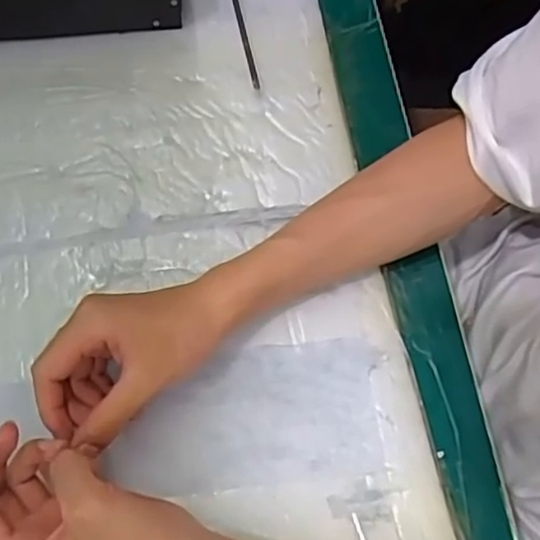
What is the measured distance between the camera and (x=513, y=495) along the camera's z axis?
0.470 metres

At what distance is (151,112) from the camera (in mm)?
490

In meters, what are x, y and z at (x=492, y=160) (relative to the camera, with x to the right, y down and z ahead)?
(0.135, -0.068, 0.422)

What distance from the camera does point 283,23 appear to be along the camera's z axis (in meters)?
0.531

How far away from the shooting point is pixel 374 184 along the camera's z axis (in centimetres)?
42.9

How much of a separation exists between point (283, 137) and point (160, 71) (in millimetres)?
110

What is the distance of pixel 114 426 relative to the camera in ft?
1.160

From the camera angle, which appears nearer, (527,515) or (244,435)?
(244,435)

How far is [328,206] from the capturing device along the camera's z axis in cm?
42.9

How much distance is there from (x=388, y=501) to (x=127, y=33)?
1.281ft

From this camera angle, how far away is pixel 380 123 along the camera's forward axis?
0.507m

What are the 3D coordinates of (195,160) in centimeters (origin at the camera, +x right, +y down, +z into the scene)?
(-5.5, -8.1, 47.7)

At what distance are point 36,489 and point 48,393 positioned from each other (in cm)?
5.3

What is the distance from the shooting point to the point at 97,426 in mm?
352

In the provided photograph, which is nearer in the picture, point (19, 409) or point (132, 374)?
point (132, 374)

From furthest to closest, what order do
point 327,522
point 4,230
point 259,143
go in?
point 259,143
point 4,230
point 327,522

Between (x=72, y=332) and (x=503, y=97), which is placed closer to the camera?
(x=72, y=332)

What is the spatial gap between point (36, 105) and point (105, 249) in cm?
13.3

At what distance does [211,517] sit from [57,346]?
0.134 m

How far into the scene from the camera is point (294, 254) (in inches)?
15.97

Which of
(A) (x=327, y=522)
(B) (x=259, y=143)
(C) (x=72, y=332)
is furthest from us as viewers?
(B) (x=259, y=143)

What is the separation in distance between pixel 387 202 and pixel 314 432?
14.9cm

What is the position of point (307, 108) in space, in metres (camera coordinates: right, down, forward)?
(0.027, -0.124, 0.505)
